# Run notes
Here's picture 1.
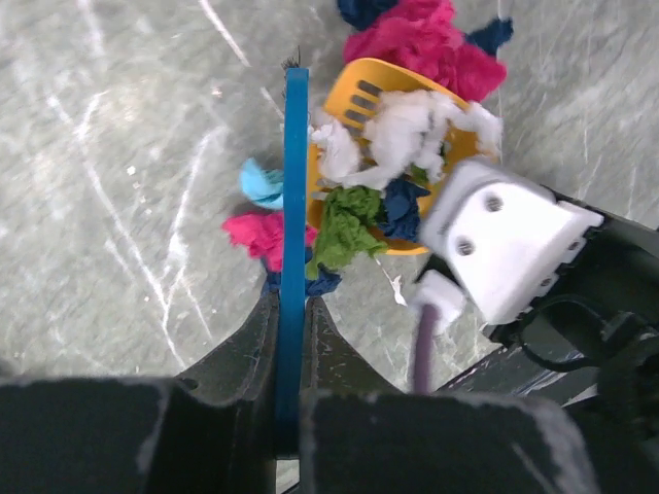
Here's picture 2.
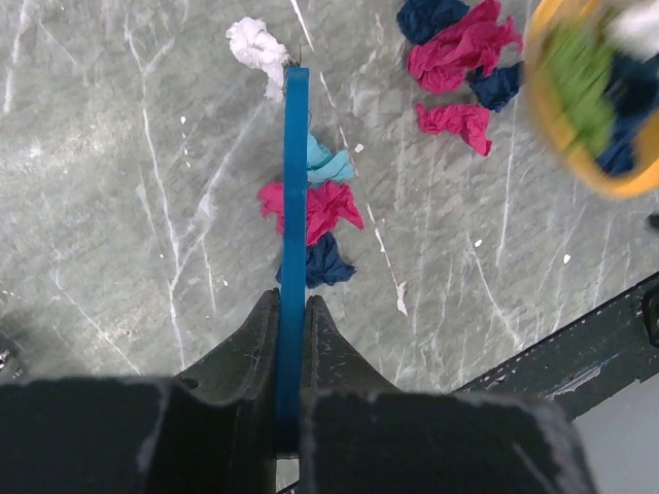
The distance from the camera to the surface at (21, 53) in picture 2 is 254 mm.
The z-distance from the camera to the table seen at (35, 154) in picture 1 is 268 mm.
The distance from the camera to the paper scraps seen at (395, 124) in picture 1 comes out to 237 mm.
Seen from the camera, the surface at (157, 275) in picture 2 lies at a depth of 314 mm.
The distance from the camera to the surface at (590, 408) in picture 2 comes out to 500 mm.
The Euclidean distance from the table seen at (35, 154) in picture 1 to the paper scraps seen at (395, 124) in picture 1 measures 220 mm.
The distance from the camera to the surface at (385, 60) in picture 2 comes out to 327 mm.
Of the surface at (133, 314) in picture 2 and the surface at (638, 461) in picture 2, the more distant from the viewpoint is the surface at (638, 461) in picture 2.
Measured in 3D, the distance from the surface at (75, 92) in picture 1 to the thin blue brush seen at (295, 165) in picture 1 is 213 mm.
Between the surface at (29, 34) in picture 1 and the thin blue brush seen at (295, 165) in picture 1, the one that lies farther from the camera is the surface at (29, 34) in picture 1.
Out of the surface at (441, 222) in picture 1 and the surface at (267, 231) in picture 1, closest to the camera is the surface at (441, 222) in picture 1.
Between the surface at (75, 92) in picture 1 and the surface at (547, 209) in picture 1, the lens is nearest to the surface at (547, 209) in picture 1.
